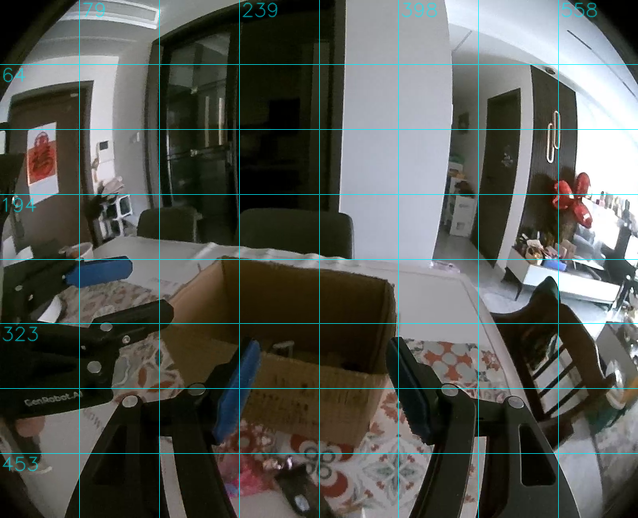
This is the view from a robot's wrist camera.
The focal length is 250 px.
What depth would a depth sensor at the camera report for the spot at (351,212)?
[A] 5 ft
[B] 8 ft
[A]
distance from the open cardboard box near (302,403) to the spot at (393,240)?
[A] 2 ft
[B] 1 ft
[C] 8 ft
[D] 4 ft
[D]
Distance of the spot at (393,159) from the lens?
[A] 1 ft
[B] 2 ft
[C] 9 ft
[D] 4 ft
[D]
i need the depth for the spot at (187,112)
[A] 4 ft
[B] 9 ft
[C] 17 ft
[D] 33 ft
[A]
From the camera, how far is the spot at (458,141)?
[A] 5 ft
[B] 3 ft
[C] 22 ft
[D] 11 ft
[D]
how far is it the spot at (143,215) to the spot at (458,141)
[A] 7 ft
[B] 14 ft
[B]
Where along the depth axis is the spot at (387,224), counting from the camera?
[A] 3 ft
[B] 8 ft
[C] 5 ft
[C]
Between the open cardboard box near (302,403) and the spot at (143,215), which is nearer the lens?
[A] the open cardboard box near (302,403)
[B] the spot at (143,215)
[A]
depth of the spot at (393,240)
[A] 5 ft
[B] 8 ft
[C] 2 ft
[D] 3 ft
[A]
